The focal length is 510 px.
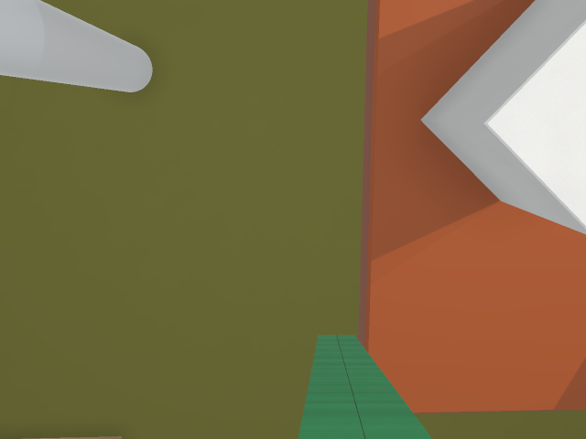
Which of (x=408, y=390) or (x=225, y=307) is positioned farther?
(x=225, y=307)

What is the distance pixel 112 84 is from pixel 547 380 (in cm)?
74.8

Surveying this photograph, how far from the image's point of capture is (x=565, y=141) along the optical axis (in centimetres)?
21.3

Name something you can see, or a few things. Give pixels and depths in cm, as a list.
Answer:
- box (526,113): 21.0 cm

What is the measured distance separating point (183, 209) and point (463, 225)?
32.40 inches

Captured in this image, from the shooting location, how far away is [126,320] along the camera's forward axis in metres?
1.114

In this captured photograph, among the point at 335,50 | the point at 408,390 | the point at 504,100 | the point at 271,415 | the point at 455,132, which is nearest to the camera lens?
the point at 504,100

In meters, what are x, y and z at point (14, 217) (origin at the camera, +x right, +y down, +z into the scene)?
(-0.574, -0.005, 1.058)

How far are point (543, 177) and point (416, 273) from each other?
12.1cm

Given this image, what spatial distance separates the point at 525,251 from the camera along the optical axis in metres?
0.322

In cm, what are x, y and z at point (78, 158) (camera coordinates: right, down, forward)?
(-43.4, -12.3, 103.9)

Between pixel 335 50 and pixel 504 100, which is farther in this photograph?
pixel 335 50

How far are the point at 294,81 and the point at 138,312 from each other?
23.17 inches

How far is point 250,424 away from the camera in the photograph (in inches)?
46.35

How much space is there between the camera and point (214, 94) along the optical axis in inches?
40.30

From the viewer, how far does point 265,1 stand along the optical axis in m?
0.992

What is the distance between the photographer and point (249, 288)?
1.110 m

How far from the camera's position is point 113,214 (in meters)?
1.065
